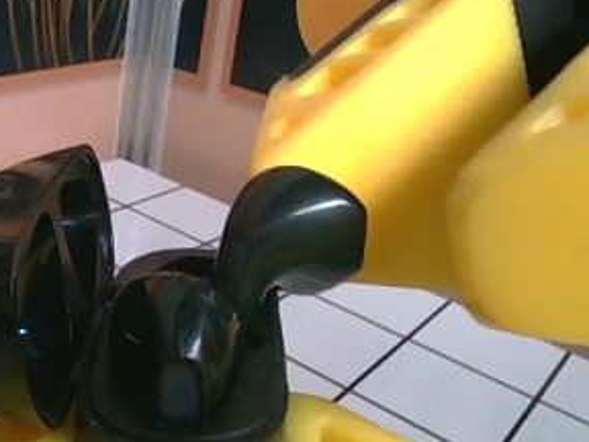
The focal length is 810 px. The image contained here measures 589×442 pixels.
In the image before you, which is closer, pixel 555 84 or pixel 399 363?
pixel 555 84

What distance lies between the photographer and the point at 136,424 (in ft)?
0.266

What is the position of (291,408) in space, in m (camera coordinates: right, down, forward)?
(-0.001, 0.021, 0.093)

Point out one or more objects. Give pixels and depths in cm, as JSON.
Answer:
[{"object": "black earbud", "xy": [285, 234], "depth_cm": 9.8}, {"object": "open case", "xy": [113, 375], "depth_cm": 8.5}]

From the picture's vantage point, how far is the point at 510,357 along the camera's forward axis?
0.679m

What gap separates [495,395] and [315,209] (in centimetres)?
55.3

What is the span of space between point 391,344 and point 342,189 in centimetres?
56.3

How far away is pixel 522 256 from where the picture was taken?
0.262ft

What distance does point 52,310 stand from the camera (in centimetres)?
8.6

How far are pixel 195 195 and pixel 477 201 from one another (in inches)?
30.95

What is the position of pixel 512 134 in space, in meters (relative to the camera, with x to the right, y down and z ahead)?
(0.021, -0.009, 0.083)

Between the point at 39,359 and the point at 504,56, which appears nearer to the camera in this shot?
the point at 39,359

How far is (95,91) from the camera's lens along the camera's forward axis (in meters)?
0.872

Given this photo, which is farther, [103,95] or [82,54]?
[103,95]

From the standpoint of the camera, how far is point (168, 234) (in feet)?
2.489

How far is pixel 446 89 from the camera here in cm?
12.5

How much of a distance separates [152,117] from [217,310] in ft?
2.848

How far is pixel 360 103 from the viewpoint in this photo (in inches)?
4.53
